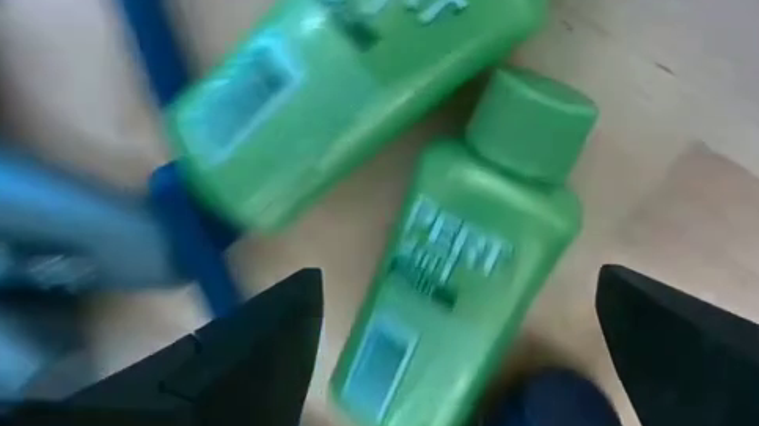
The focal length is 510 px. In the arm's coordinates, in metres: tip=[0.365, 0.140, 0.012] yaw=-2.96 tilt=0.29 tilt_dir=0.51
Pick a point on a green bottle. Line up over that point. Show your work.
Green bottle: at (486, 231)
Spot straight below the gripper: (471, 296)
Error right in the picture: about 0.003 m
Error up in the picture: about 0.018 m
Picture right, in the arm's axes = (cos(yaw), sin(yaw)) = (cos(-2.96), sin(-2.96)) = (-0.984, -0.181)
Picture up, in the arm's axes = (-sin(yaw), cos(yaw)) = (0.181, -0.984)
Move = error right * picture right + error up * picture up = 0.003 * (-0.984, -0.181) + 0.018 * (0.181, -0.984) = (0.000, -0.018) m
Target = tip + move = (0.365, 0.140) + (0.000, -0.018) = (0.365, 0.122) m
Length of the move = sqrt(0.000^2 + (-0.018)^2) = 0.018 m
Lined up already (within 0.02 m)? 0.018 < 0.02, so yes
